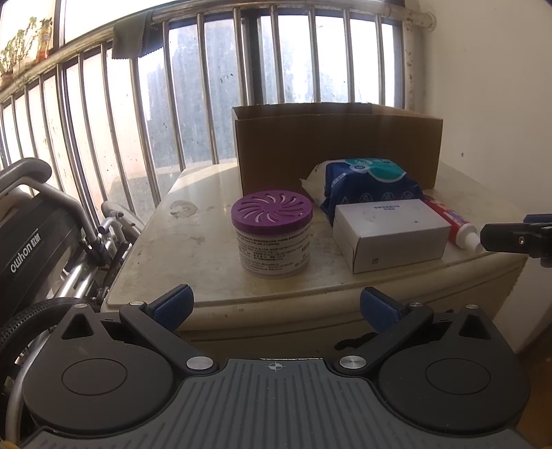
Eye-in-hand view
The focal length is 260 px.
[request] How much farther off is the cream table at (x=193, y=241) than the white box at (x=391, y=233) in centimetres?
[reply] roughly 6.8 cm
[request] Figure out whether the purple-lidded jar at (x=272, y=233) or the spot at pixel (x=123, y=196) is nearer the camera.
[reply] the purple-lidded jar at (x=272, y=233)
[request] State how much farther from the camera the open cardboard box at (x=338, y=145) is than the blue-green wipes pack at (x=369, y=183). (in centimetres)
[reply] roughly 3.7 cm
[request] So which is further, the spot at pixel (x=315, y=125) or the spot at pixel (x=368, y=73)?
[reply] the spot at pixel (x=368, y=73)
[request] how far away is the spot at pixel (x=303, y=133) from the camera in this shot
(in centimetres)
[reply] roughly 25.7 cm
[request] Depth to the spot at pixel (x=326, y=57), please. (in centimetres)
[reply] roughly 73.3 cm
